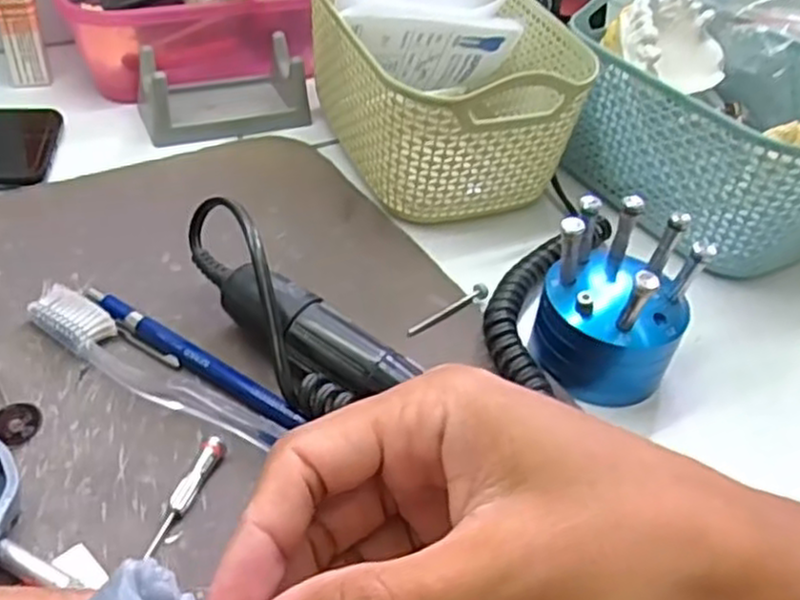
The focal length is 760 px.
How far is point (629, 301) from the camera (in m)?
0.29
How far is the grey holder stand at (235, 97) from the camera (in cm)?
45.9
